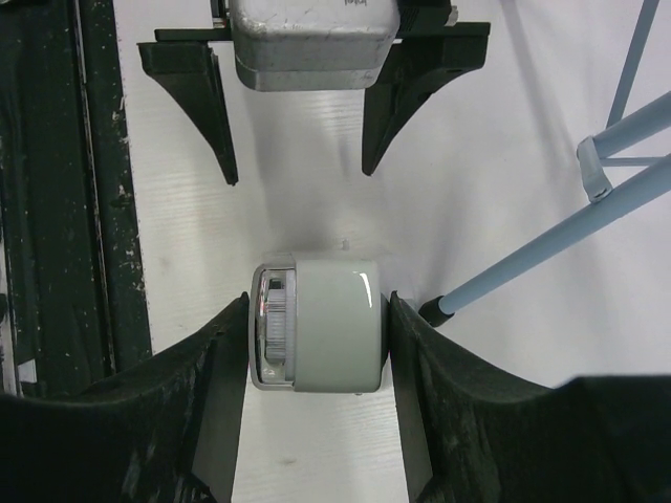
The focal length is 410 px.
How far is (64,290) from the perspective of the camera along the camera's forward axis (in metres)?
0.307

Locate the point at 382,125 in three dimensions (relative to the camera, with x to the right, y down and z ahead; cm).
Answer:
(2.5, -7.4, 23.7)

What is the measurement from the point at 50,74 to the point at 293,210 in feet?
0.738

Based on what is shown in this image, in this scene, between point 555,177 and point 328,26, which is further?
point 555,177

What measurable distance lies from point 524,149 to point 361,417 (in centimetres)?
25.5

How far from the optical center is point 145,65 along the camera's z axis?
0.145 metres

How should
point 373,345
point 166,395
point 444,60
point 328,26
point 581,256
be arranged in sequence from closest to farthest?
1. point 166,395
2. point 328,26
3. point 373,345
4. point 444,60
5. point 581,256

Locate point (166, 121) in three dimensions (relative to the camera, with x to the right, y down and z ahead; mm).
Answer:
(-138, -107, 328)

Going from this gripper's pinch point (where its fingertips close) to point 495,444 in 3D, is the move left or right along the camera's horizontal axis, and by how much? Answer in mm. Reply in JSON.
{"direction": "right", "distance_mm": 26}

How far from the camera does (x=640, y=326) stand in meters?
0.330

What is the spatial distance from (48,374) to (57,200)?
0.430 feet

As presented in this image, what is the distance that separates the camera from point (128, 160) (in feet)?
1.071

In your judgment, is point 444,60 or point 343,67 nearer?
point 343,67

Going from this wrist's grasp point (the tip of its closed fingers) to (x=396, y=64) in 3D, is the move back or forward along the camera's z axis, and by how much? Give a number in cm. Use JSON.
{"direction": "forward", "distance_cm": 5.9}

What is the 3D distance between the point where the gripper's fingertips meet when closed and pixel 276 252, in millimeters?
176

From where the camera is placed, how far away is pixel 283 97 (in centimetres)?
33.6

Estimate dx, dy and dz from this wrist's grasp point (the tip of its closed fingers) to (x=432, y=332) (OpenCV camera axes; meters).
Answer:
(0.031, 0.001, -0.039)

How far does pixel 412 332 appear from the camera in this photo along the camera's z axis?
11.0 centimetres

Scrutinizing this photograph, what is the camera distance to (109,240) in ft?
1.044

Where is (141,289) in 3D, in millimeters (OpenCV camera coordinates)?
(-153, 28, 317)

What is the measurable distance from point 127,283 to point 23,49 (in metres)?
0.208

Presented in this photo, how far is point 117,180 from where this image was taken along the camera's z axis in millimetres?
324

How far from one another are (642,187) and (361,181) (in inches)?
7.62

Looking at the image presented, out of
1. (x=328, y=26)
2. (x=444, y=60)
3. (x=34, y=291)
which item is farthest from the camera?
(x=34, y=291)

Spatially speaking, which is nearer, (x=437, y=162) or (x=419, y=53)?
(x=419, y=53)

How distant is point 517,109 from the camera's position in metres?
0.347

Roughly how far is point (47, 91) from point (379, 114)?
275 millimetres
